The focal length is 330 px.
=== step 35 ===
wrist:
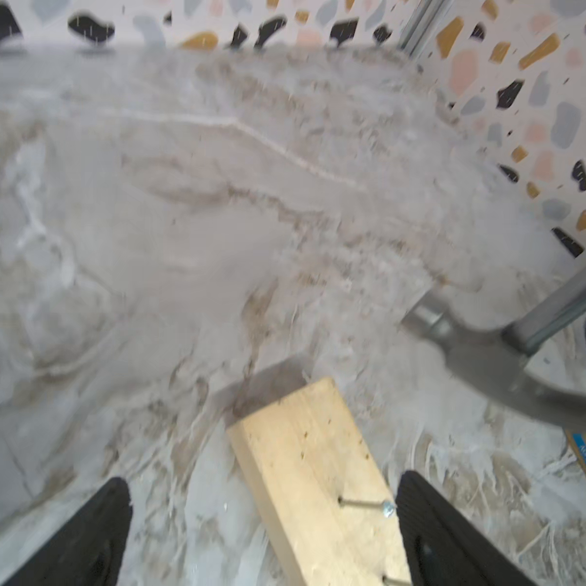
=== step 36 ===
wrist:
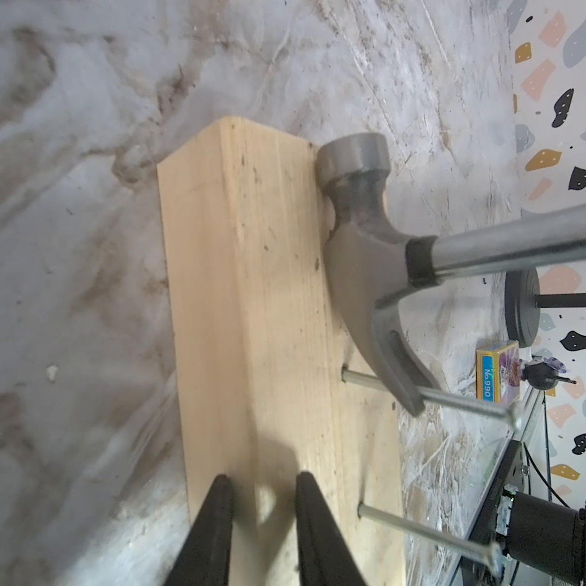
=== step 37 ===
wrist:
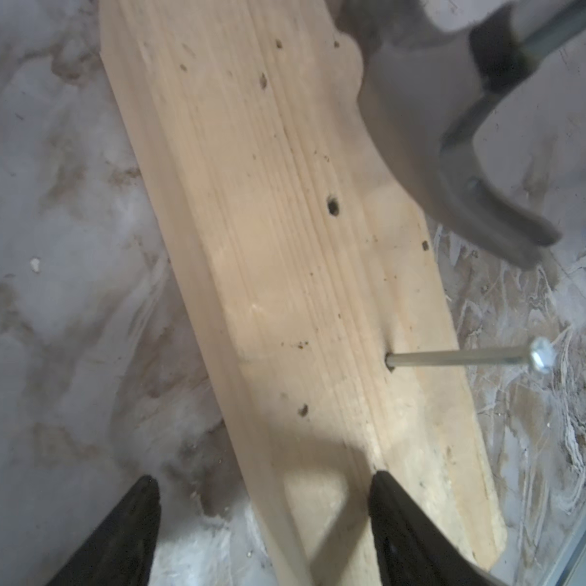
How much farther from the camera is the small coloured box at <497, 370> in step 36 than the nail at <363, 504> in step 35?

4.2 inches.

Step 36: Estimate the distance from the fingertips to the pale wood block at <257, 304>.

2.0 inches.

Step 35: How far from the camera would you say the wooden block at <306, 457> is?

8.6 inches.

